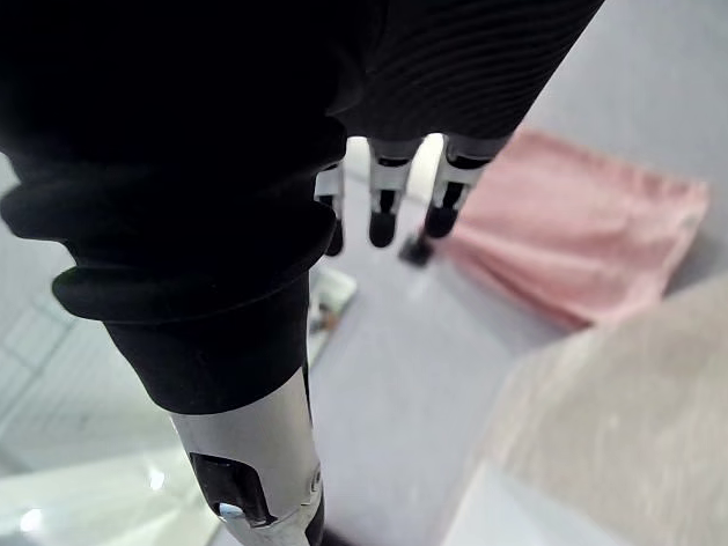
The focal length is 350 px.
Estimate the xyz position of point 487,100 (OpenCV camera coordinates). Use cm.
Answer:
(2.7, -3.8, 7.9)

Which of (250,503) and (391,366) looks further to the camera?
(391,366)

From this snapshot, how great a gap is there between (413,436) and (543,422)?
226 mm

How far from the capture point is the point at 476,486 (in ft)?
1.619

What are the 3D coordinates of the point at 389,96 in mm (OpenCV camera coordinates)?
(5, -37, 75)

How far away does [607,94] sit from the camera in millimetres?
630

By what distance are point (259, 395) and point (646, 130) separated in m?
0.770

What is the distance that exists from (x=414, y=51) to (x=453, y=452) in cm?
58.2

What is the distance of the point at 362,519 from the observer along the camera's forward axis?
1.754 ft

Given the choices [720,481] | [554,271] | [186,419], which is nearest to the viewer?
[186,419]

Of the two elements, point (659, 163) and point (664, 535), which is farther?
point (659, 163)

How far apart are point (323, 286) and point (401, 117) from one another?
0.574 meters

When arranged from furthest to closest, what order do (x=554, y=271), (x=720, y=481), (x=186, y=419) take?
(x=554, y=271)
(x=720, y=481)
(x=186, y=419)

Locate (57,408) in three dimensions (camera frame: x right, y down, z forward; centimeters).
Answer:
(-54.7, 24.3, 60.1)

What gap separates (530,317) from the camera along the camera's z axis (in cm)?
55.9

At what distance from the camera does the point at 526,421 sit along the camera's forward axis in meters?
0.445

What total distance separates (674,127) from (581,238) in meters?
0.249

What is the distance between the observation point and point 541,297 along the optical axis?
0.562 metres

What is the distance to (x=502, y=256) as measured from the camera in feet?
1.934

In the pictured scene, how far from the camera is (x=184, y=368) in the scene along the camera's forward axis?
0.061 metres

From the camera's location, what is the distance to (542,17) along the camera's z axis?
0.066 meters

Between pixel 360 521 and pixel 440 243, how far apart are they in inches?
18.59

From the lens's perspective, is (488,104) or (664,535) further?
(664,535)
